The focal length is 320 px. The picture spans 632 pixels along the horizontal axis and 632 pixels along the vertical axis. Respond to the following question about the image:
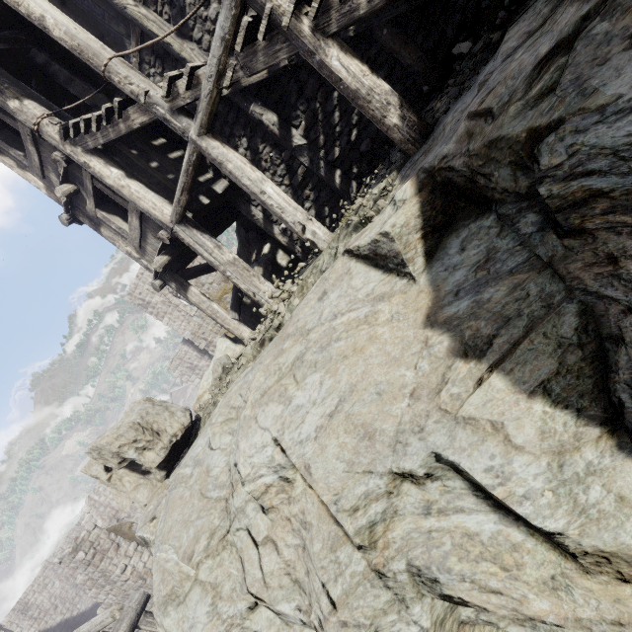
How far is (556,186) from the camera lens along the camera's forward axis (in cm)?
220

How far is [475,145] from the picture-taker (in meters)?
2.81

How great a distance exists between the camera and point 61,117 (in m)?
6.97

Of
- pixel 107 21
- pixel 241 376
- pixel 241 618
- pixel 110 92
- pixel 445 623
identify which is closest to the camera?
pixel 445 623

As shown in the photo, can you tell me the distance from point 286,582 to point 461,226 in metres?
4.43

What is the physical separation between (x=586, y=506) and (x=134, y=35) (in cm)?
1035

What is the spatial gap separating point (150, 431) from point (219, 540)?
323 cm

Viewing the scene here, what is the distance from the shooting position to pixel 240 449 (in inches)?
167

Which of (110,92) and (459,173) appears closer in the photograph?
(459,173)

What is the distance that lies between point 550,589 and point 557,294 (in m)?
1.98

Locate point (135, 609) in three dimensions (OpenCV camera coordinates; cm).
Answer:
(-549, 896, 963)

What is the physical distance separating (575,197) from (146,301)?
24.0 m

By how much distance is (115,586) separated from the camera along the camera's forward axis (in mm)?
14492

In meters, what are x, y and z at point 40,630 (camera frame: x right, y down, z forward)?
(-21.08, 24.11, 24.22)

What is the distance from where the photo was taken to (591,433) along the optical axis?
207cm

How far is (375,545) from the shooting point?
9.04 feet

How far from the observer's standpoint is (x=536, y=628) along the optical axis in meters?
2.36

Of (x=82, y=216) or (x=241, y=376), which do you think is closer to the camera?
(x=241, y=376)

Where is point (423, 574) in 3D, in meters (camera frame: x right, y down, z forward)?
(0.84, 2.03, 2.49)

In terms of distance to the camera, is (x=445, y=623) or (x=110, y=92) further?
(x=110, y=92)

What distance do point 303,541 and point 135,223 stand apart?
779 centimetres

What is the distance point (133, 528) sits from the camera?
15867 mm

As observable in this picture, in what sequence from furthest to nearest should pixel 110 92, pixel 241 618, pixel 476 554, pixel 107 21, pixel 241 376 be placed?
pixel 110 92 → pixel 107 21 → pixel 241 376 → pixel 241 618 → pixel 476 554
